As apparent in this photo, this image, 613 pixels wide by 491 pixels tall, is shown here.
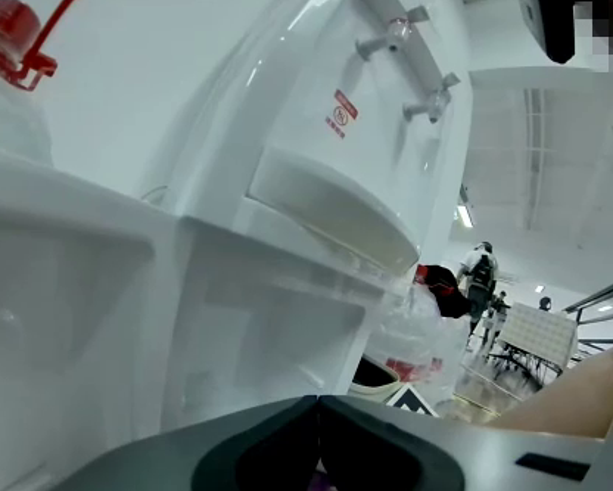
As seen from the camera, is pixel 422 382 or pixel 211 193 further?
pixel 422 382

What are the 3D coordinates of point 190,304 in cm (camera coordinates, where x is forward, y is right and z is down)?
(14.9, -8.5, 4.1)

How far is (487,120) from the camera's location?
265.5 cm

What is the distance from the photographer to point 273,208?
0.14 metres

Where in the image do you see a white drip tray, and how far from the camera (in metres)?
(327,201), 0.148 metres

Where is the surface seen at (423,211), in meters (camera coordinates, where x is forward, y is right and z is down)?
(0.312, 0.173, -0.055)

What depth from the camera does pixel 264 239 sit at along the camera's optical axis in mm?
141

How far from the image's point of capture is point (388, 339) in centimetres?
50.1

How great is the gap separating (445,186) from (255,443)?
126.9cm

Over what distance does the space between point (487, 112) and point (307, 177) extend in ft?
13.21

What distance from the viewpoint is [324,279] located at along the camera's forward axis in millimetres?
239

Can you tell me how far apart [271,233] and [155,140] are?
0.31m

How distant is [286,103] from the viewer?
5.78 inches

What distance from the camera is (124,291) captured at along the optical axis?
0.09m

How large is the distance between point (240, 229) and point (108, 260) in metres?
0.07

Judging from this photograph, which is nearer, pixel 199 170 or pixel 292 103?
pixel 199 170

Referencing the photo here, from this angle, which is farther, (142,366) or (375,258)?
(375,258)

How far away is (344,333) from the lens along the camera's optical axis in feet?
0.96

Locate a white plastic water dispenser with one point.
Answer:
[327, 89]
